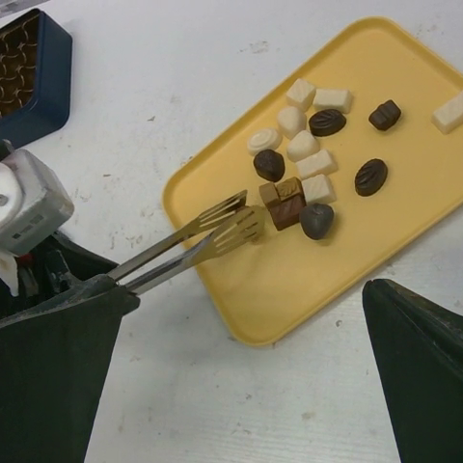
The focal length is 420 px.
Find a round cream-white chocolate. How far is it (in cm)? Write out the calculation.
Location: (265, 140)
Endpoints: (247, 145), (281, 135)
Apparent span = sqrt((281 - 247)**2 + (145 - 135)**2) = 35 px
Actual span ~ 3.6 cm
Depth = focal length * actual span / apparent span = 420 * 3.6 / 35 = 43.2 cm
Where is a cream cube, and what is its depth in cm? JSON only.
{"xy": [319, 193], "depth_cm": 38.9}
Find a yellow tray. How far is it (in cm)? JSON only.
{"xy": [279, 277], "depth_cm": 39.6}
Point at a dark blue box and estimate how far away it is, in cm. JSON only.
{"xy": [13, 81], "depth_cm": 61.4}
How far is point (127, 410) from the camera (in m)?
0.423
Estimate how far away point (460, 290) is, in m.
0.331
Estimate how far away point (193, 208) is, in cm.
46.0
